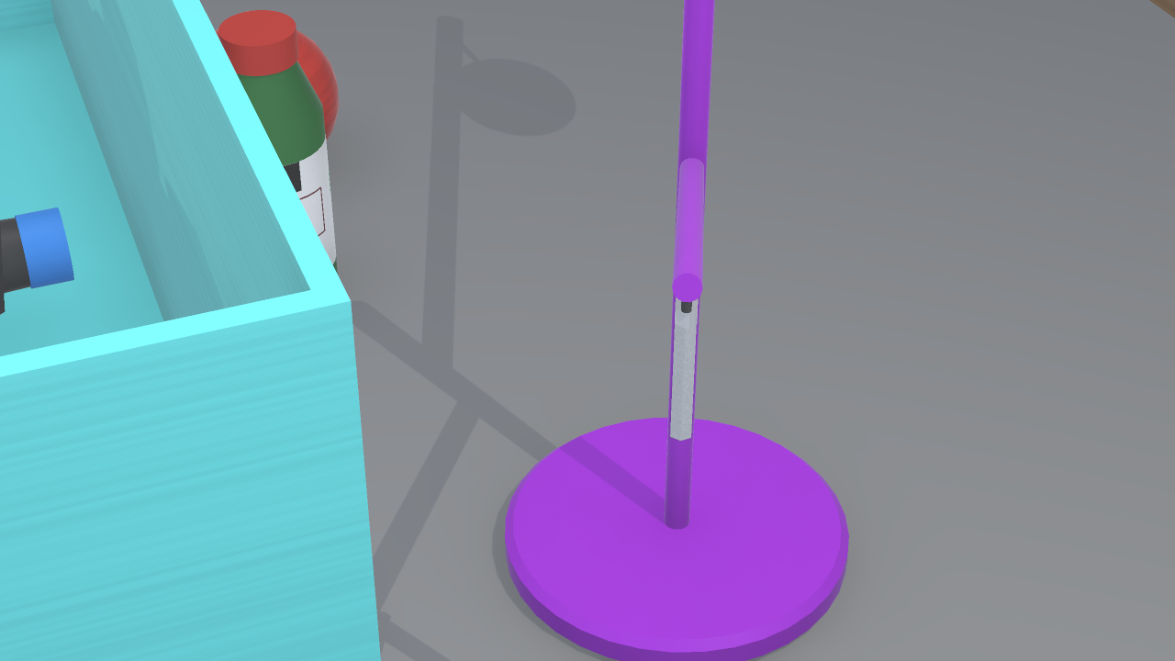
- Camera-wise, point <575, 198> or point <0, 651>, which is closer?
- point <0, 651>
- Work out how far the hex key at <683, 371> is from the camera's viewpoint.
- 512 millimetres
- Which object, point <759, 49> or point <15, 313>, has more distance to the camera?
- point <759, 49>
